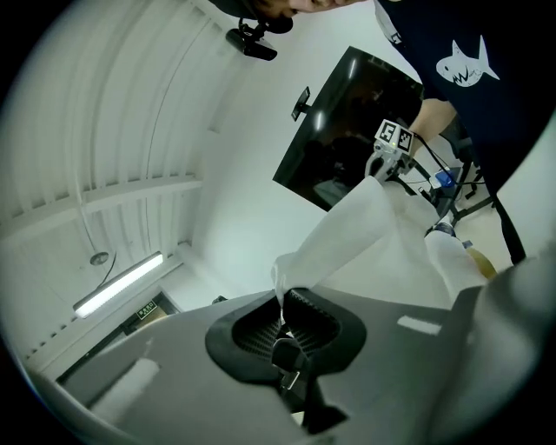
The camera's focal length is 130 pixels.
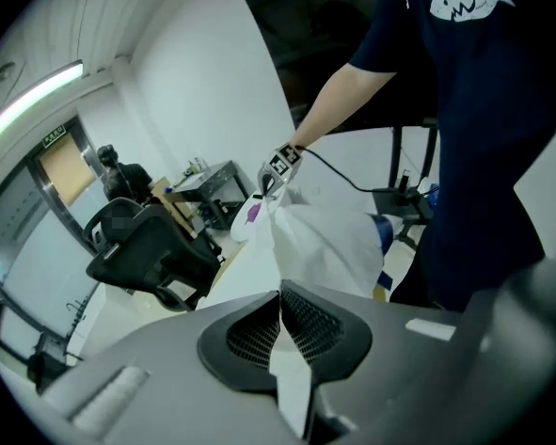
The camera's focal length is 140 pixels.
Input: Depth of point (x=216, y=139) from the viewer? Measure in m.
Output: 1.21
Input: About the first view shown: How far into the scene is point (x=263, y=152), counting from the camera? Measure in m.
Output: 1.26
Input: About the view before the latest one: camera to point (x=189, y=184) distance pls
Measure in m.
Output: 1.43
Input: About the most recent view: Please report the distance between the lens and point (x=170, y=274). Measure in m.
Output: 0.61
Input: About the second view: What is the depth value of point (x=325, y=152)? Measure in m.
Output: 0.98
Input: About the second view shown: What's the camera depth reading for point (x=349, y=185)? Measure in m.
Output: 1.10
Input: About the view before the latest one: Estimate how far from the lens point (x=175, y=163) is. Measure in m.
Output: 1.27
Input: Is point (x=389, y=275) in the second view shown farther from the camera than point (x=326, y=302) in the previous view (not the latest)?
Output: Yep.
